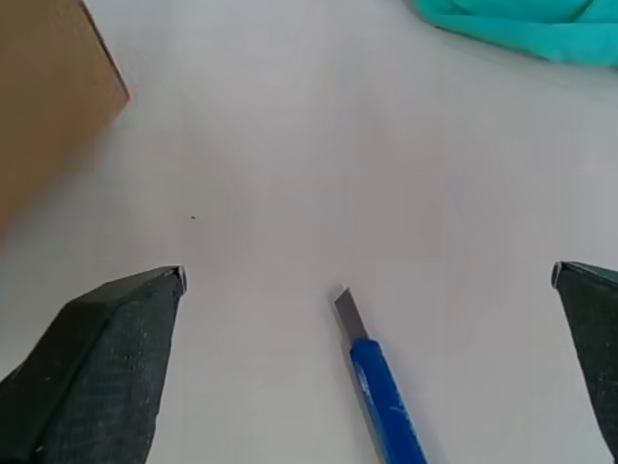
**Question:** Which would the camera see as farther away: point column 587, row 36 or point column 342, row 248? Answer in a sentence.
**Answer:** It's point column 587, row 36.

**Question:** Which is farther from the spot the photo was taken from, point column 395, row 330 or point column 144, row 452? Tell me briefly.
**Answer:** Point column 395, row 330.

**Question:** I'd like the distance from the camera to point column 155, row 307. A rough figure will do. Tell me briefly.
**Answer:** Maybe 92 mm.

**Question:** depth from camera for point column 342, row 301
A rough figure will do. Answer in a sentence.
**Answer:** That's 246 mm.

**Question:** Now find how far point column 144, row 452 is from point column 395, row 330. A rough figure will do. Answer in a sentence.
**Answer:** They're about 169 mm apart.

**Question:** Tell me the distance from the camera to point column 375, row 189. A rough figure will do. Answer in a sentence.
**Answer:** I'd estimate 276 mm.

